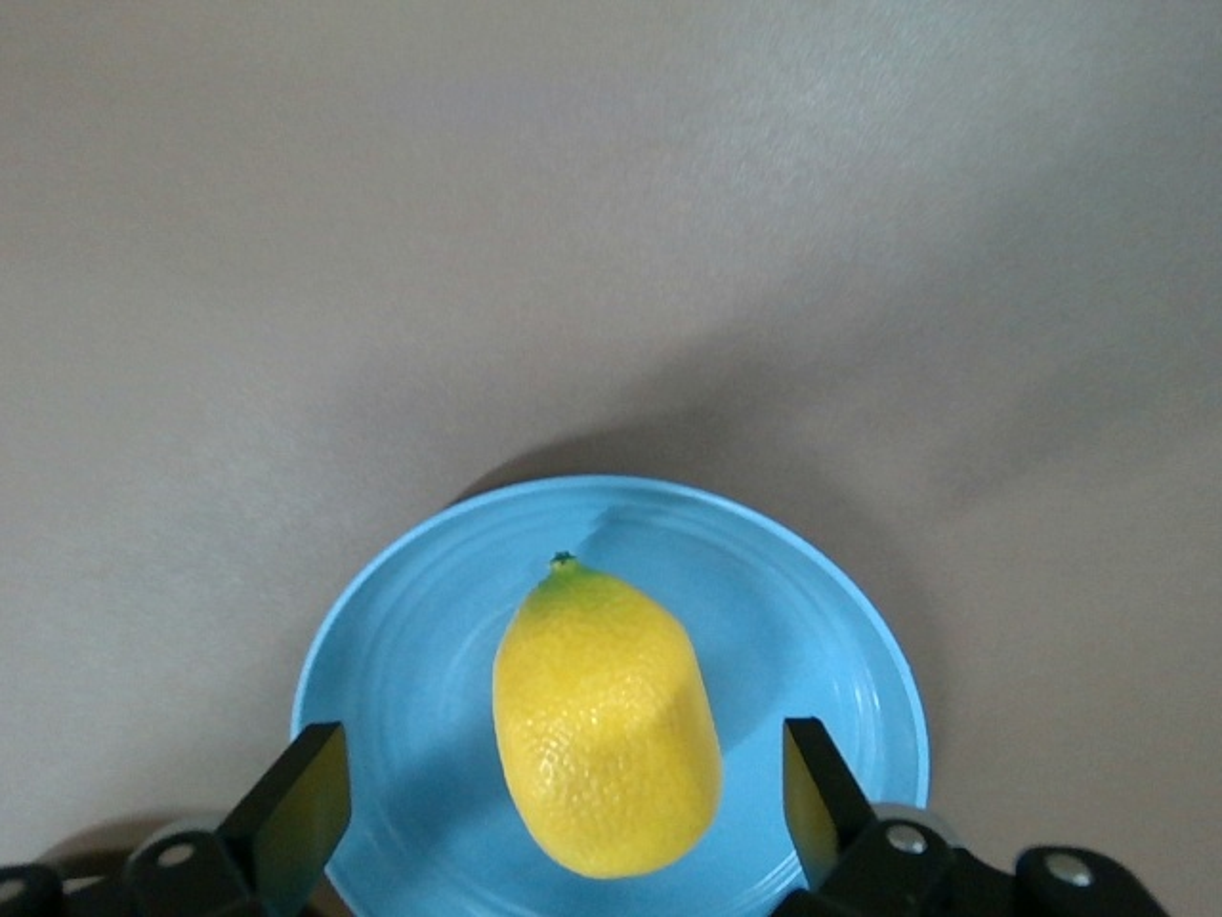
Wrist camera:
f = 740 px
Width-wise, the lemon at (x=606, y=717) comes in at 0.06m.
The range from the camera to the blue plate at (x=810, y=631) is 0.23m.
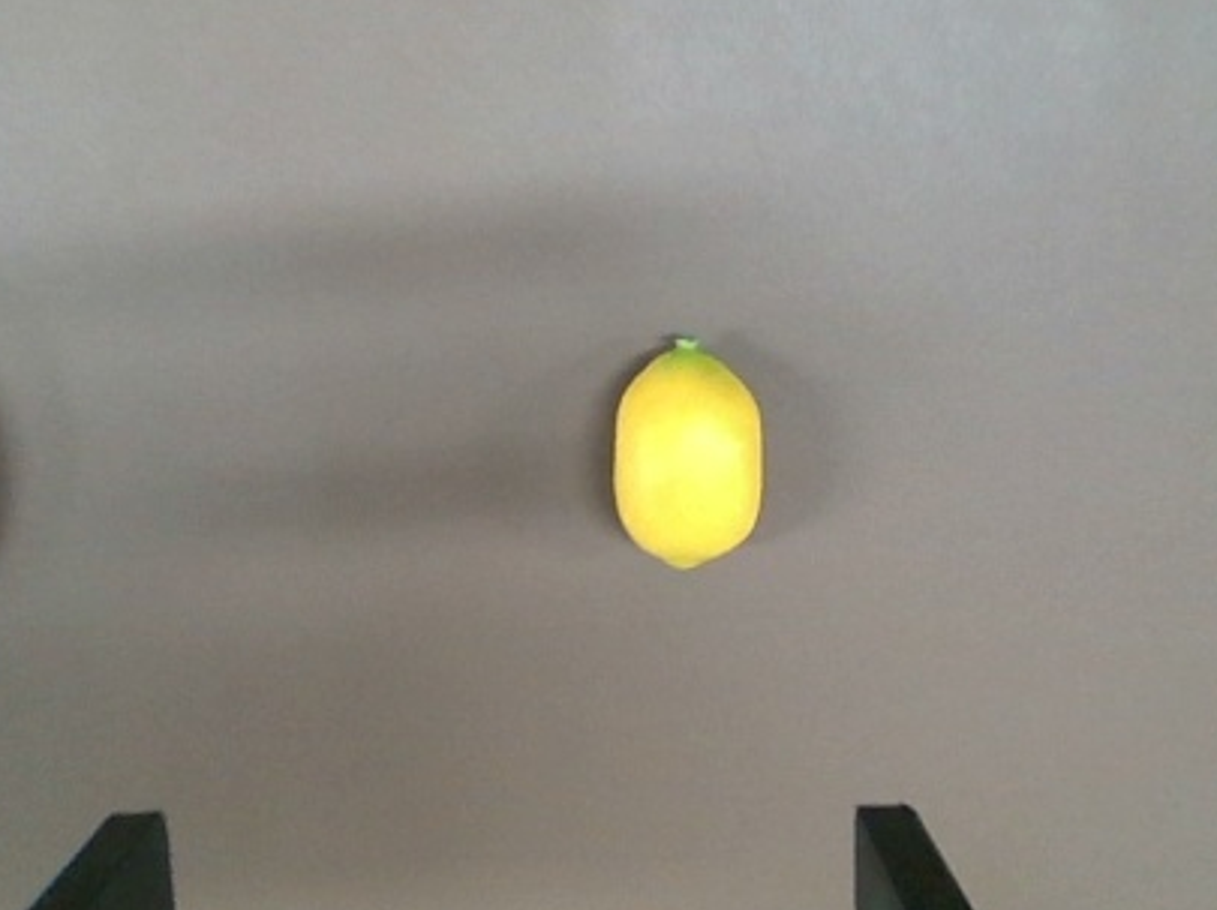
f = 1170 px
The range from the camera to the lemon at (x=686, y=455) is 0.45m.
